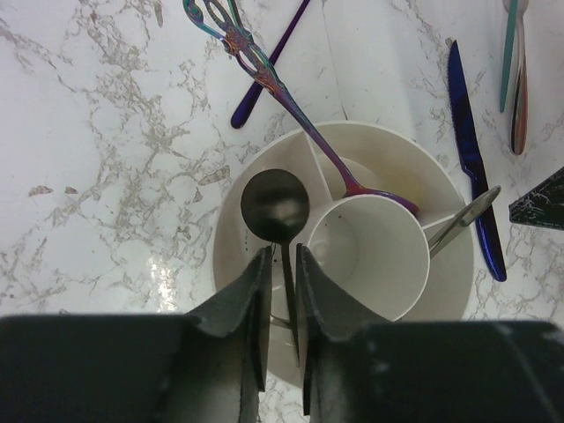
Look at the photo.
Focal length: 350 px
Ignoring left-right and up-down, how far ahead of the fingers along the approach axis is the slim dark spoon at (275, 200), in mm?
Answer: Approx. 19 mm.
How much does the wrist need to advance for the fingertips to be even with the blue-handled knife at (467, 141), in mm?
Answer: 160 mm forward.
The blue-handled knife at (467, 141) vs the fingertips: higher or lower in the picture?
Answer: The blue-handled knife at (467, 141) is higher in the picture.
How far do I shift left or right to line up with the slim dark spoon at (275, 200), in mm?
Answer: It comes to 3 mm left.
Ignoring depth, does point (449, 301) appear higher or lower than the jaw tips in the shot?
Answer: Point (449, 301) is lower in the shot.
